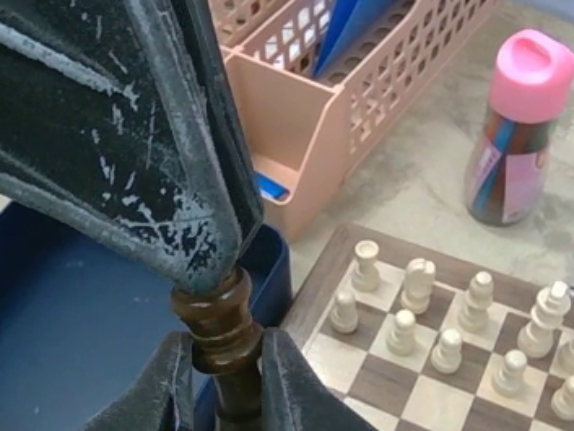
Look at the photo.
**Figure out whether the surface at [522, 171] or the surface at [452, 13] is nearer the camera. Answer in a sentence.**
That would be the surface at [522, 171].

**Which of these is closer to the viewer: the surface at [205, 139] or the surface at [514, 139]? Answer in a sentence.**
The closer one is the surface at [205, 139].

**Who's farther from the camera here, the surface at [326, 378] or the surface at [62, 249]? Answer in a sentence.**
The surface at [62, 249] is the farther one.

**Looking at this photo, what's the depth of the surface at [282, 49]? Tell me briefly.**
Somewhere near 20.9 in.

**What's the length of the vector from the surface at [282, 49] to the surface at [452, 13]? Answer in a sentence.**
The distance is about 5.3 in.

